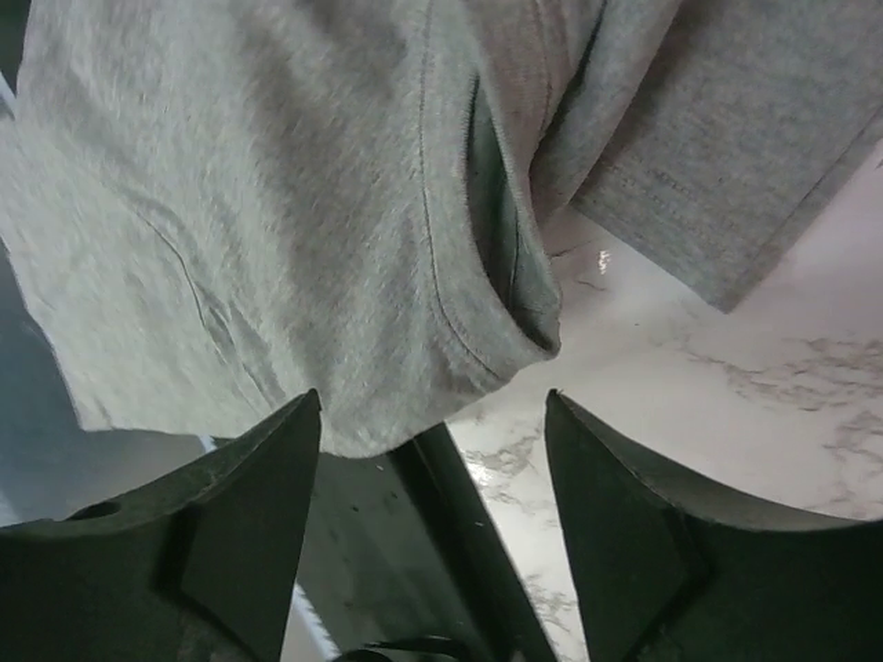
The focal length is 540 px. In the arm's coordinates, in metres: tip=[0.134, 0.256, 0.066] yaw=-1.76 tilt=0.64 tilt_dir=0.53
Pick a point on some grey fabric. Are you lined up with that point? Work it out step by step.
Grey fabric: at (752, 117)
Going straight down, the gripper lands at: (457, 380)
Error right in the image ≈ 0.066 m
Error up in the image ≈ 0.074 m
Image right, in the arm's axes = (cos(yaw), sin(yaw)) = (cos(-1.76), sin(-1.76)) = (-0.188, -0.982)
Image up, in the arm's axes = (-sin(yaw), cos(yaw)) = (0.982, -0.188)
Move = error right × image right + error up × image up = 0.066 × (-0.188, -0.982) + 0.074 × (0.982, -0.188) = (0.060, -0.079) m
New position = tip + move = (0.134, 0.256) + (0.060, -0.079) = (0.194, 0.177) m
Length of the move = √(0.060² + (-0.079)²) = 0.099 m
Lined up (within 0.02 m)? 0.099 ≥ 0.02, so no
